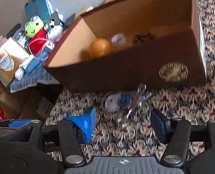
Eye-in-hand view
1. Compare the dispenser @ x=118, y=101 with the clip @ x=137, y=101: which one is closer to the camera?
The clip
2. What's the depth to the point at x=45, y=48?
74.5 cm
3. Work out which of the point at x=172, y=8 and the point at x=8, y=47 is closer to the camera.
The point at x=172, y=8
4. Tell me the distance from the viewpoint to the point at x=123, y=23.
41.5 cm
